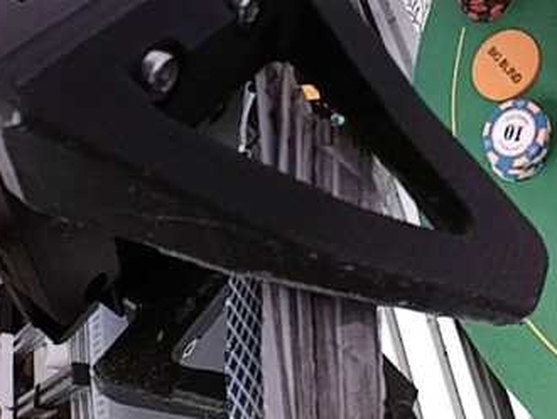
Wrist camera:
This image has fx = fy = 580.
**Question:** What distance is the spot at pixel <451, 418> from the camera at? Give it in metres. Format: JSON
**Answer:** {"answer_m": 0.319}

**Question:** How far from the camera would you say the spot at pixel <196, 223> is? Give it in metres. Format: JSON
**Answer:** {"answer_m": 0.072}

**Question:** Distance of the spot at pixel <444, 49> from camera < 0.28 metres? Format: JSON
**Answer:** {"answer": false}

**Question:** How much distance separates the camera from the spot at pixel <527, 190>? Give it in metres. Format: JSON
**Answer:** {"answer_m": 0.311}

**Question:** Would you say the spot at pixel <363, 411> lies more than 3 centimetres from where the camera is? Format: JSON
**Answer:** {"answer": true}

